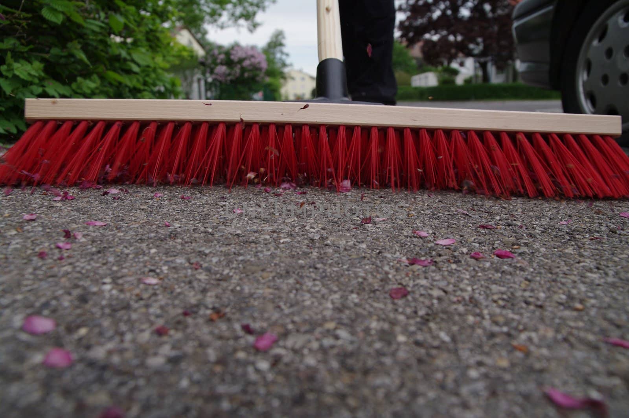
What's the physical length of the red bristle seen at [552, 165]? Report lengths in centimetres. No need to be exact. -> ~8 centimetres
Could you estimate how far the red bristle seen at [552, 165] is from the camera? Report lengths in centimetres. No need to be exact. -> ~48 centimetres
